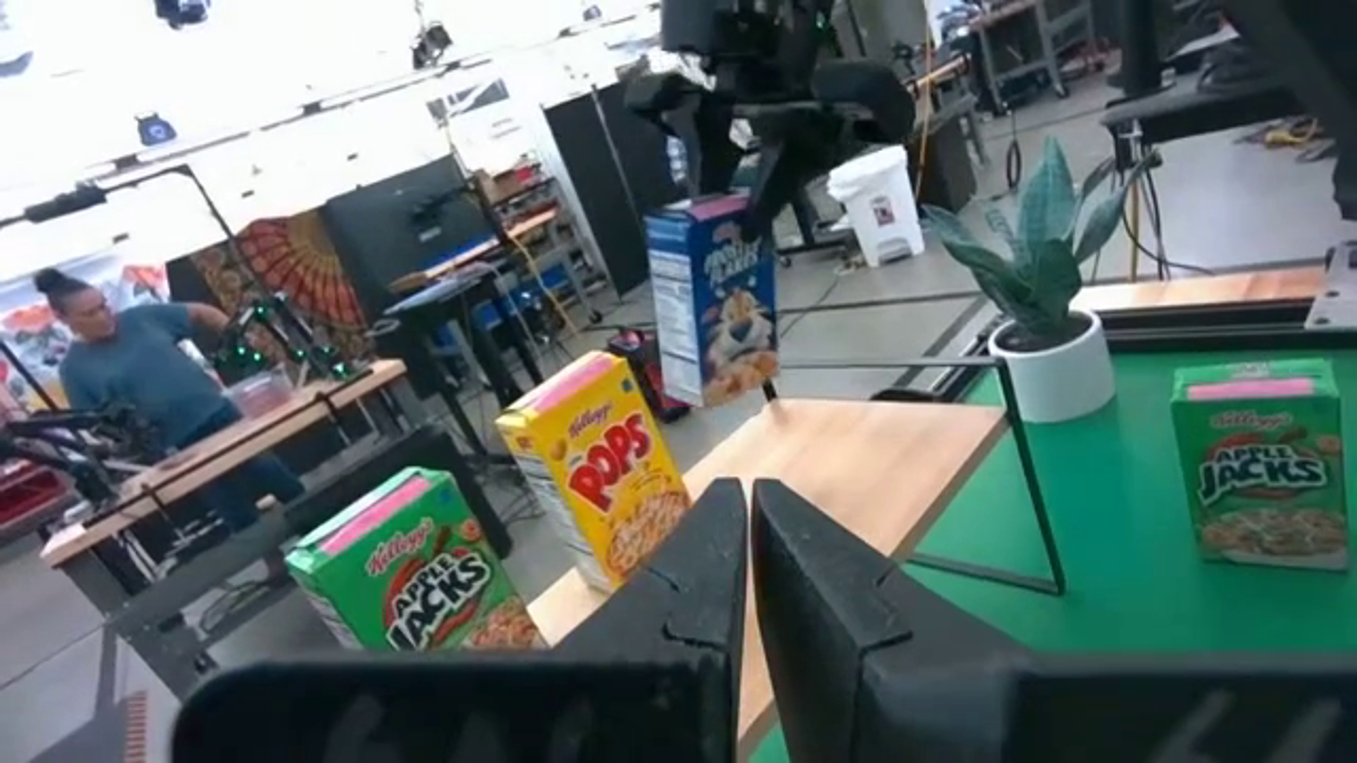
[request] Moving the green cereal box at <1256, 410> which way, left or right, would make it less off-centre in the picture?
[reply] left
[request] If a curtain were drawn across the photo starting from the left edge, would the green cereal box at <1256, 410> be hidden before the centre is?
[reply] no
